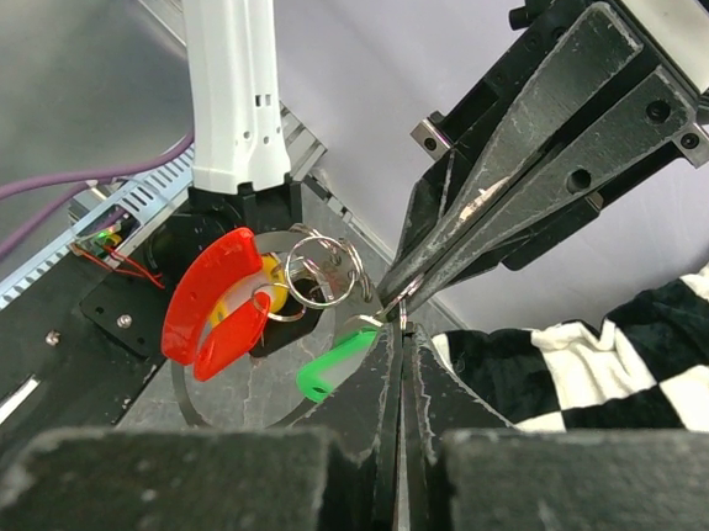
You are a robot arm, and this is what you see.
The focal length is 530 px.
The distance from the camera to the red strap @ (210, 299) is 20.3 centimeters.
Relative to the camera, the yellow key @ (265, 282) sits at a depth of 18.8 centimeters.
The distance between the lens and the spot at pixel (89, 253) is 46.3 centimeters.
